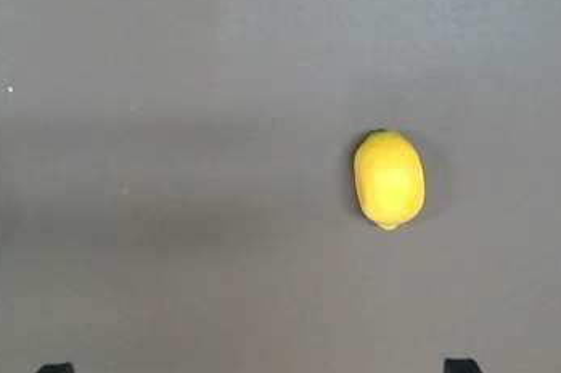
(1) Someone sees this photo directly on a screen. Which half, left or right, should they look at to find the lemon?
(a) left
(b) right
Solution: b
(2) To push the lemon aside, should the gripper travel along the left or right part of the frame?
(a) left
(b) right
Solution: b
